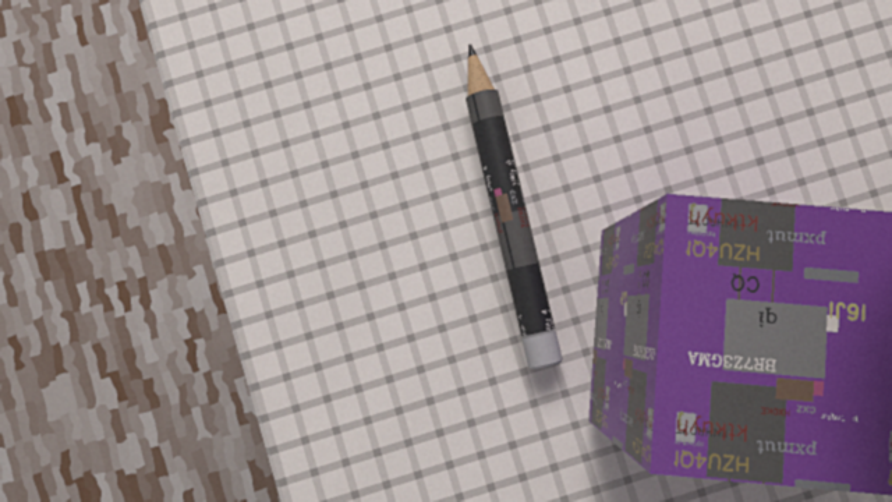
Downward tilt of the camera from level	85 deg
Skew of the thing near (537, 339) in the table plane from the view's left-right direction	77 deg
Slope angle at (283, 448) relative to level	0 deg
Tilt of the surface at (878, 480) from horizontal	0 deg
